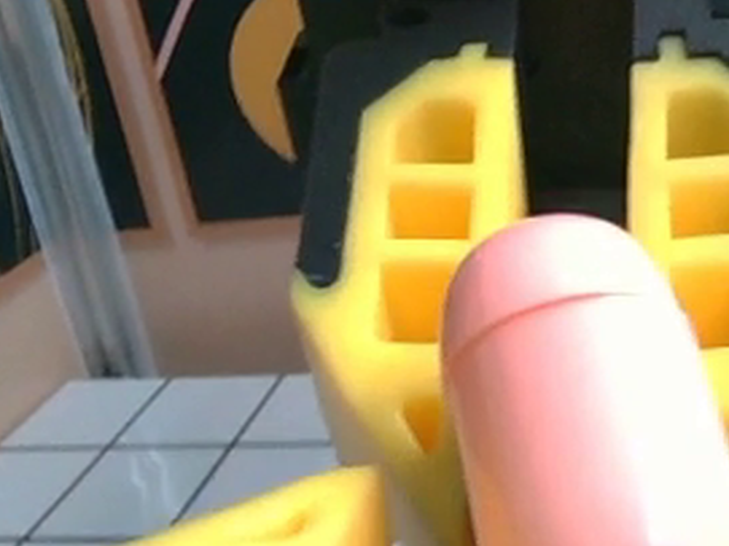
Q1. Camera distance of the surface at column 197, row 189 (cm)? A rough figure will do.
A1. about 92 cm

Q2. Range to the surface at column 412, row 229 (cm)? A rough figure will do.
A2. about 14 cm

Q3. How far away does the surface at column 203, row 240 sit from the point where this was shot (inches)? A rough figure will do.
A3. about 37 in

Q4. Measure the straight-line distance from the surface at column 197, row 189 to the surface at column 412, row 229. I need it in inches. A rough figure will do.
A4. about 31 in

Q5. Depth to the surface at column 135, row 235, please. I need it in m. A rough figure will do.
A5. about 0.96 m

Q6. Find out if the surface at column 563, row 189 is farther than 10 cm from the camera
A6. yes

